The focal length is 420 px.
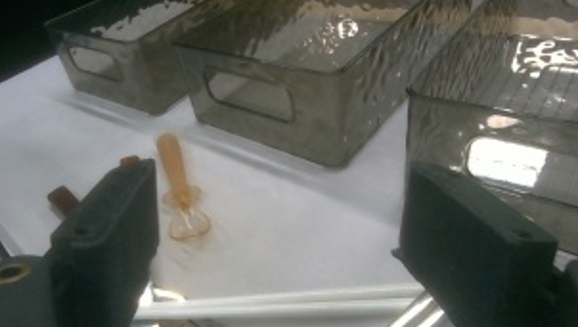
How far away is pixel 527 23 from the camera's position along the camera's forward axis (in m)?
0.410

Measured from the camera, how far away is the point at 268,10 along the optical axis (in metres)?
0.409

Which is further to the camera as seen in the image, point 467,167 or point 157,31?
point 157,31

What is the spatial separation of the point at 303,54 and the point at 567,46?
0.771ft

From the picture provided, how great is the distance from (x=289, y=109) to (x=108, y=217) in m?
0.228

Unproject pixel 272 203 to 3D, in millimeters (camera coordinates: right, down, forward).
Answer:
(-11, 27, 279)

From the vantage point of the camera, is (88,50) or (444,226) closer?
(444,226)

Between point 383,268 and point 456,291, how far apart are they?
15.9 centimetres

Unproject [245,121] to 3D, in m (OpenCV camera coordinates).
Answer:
(-0.034, -0.033, 0.323)

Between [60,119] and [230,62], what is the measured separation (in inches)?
8.87

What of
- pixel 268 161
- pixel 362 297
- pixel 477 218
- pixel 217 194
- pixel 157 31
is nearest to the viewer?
pixel 477 218

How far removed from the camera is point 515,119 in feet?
0.648

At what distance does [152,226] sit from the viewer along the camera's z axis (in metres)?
0.097

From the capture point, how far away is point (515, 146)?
206mm

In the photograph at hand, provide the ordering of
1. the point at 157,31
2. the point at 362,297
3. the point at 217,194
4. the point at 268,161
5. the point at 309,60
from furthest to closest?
the point at 309,60, the point at 157,31, the point at 268,161, the point at 217,194, the point at 362,297

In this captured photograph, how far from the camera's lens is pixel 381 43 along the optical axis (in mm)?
282

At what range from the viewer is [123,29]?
0.490 meters

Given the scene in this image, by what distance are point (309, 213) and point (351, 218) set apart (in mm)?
26

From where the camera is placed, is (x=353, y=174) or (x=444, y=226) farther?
(x=353, y=174)

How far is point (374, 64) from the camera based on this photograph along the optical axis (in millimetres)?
283

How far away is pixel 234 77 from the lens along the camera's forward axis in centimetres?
31.4

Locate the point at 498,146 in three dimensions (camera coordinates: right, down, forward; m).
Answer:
(0.099, -0.008, 0.211)

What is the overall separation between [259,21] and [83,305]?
1.218 ft
